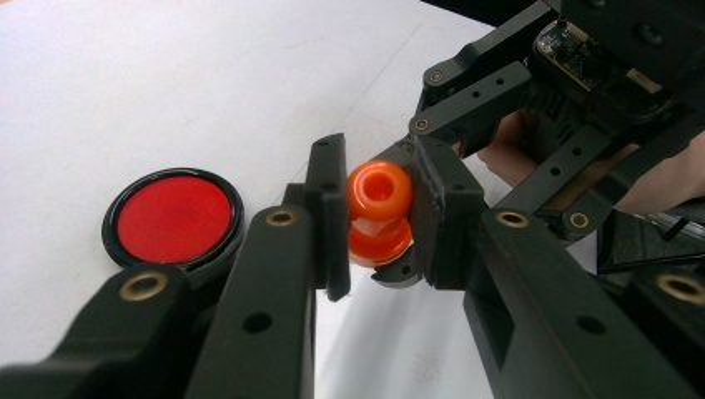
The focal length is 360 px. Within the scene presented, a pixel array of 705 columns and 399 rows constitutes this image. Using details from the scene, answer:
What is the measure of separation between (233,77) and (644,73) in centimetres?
26.2

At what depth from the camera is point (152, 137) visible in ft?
0.770

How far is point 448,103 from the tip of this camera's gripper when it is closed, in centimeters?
5.4

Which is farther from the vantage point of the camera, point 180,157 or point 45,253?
point 180,157

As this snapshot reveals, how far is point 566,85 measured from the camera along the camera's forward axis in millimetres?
126

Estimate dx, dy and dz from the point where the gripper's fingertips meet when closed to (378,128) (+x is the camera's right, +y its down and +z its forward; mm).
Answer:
(15, -50, 171)

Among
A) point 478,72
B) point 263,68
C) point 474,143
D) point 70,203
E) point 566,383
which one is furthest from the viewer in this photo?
point 263,68

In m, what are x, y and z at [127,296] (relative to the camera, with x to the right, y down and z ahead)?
(-0.036, 0.016, 0.057)

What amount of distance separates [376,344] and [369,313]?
1.6 centimetres

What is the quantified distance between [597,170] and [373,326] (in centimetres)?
12.1

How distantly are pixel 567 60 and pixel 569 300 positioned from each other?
10.2 cm

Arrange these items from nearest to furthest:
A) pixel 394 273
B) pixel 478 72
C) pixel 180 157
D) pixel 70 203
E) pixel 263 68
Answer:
pixel 394 273 < pixel 478 72 < pixel 70 203 < pixel 180 157 < pixel 263 68

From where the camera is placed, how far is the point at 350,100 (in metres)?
0.294

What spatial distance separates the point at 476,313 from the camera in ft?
0.261

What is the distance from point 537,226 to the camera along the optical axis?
73 mm

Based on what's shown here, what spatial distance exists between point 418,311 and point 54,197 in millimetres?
208

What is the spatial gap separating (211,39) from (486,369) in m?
0.333

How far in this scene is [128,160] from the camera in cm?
22.0

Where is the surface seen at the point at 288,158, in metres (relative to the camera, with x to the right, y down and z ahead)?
(-0.043, -0.028, 0.244)

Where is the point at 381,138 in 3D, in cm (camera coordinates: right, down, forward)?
(2.2, -4.6, 27.2)

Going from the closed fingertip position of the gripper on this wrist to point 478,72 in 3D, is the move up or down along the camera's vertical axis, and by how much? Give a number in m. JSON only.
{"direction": "up", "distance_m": 0.046}

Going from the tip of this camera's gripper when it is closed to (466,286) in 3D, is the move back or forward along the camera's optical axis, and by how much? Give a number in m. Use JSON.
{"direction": "back", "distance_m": 0.022}

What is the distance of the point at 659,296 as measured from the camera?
5.8cm

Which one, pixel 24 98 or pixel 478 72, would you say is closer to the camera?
pixel 478 72

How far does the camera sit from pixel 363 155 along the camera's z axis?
258mm

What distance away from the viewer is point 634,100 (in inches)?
4.49

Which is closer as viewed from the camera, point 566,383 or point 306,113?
point 566,383
